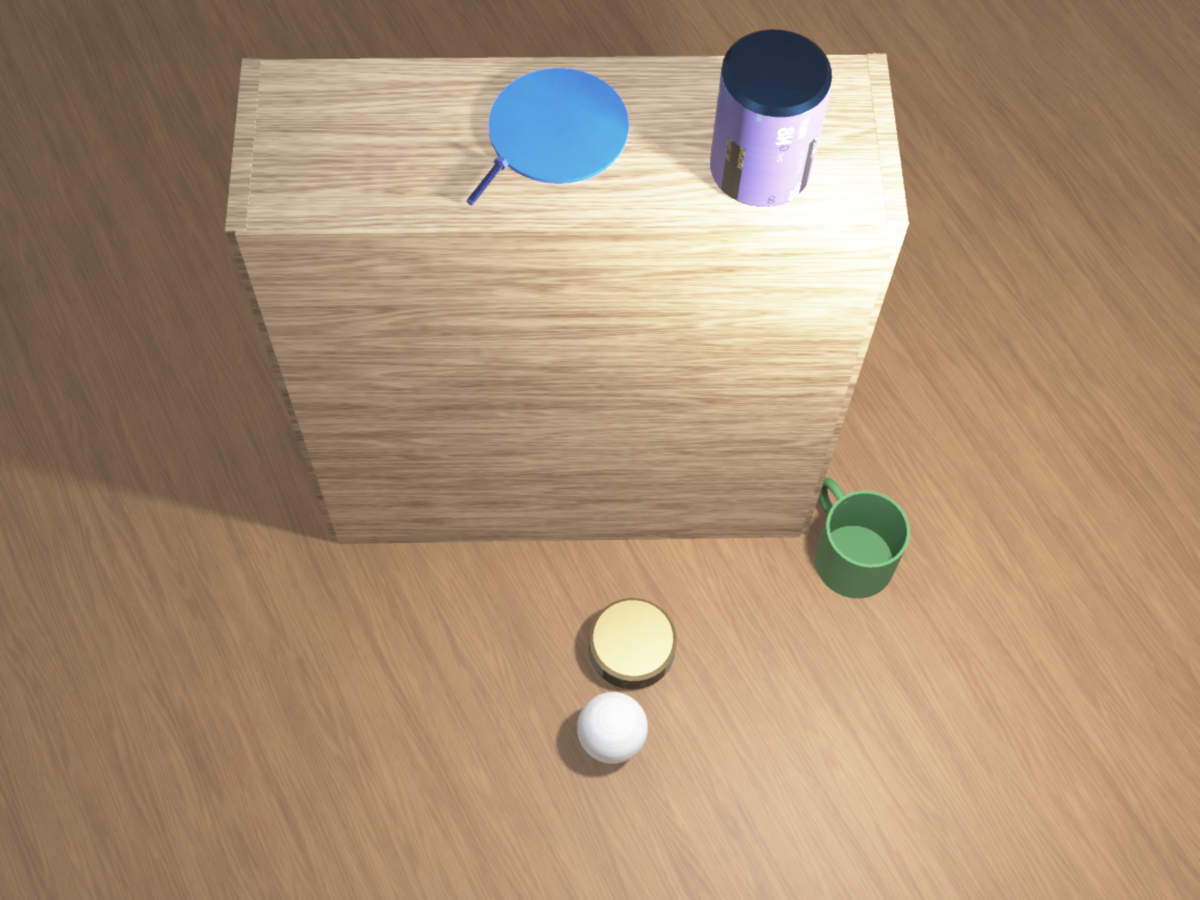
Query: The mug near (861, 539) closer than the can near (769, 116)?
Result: No.
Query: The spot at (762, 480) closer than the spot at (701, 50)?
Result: Yes.
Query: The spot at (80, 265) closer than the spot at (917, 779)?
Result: No.
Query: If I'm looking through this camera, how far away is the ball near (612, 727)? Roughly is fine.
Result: ~1.5 metres.
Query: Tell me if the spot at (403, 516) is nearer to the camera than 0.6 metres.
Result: No.
